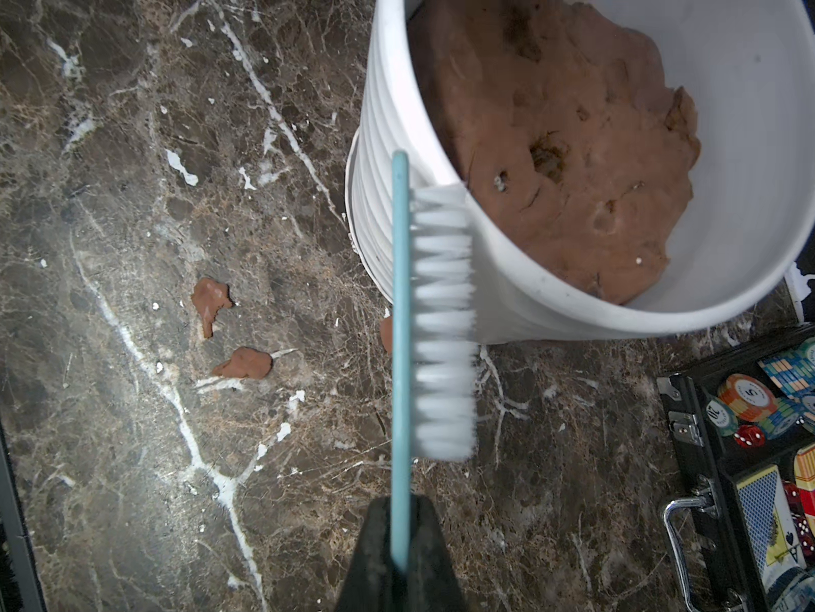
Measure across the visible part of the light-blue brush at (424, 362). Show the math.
True size ≈ 2.0 cm
Edges: (392, 362), (472, 363)
Size in pixels = √((472 - 392)² + (363 - 362)²) = 80 px
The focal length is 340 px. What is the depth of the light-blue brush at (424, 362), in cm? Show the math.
Distance from the camera = focal length × true size / size in pixels = 340 × 2.0 / 80 = 8.5 cm
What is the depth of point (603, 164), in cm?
16.5
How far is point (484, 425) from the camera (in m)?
0.283
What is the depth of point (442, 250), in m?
0.088
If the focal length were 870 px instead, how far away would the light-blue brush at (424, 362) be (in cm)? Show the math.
Distance from the camera = focal length × true size / size in pixels = 870 × 2.0 / 80 = 21.8 cm
